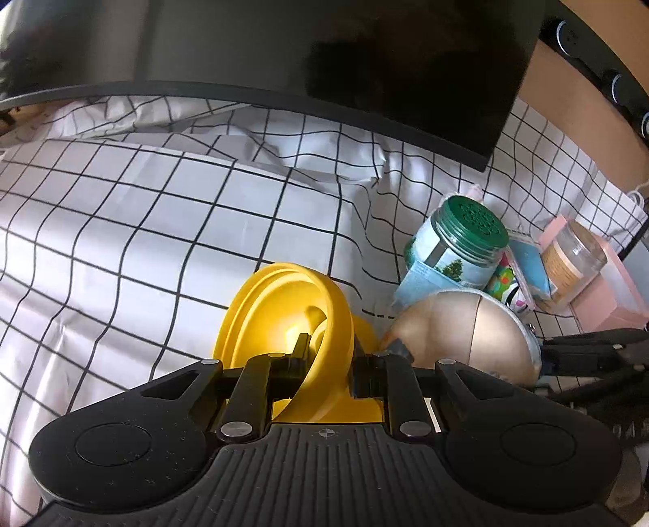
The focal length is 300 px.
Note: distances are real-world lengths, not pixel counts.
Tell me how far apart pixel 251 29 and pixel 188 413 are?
298 millimetres

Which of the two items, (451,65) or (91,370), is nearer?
(91,370)

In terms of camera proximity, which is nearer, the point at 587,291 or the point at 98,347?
the point at 98,347

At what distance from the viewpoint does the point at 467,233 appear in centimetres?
21.2

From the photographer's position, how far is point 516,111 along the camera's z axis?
36.5 centimetres

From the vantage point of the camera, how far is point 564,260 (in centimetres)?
26.8

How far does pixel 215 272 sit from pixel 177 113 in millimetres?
216

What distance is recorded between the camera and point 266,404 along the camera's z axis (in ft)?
0.241

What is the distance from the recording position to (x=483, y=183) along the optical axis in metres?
0.381

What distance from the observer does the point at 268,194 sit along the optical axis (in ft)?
0.744

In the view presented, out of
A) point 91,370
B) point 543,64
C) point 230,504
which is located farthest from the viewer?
point 543,64

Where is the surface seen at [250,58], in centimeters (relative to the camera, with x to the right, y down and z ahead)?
(-7.3, -19.6, 23.2)

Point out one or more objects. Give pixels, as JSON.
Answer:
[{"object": "yellow cup", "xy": [284, 312]}]

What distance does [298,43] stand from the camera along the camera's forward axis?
224mm

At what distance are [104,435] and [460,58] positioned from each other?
0.346 metres

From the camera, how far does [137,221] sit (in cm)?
18.5

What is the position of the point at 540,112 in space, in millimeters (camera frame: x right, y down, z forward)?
(345, -253, 357)
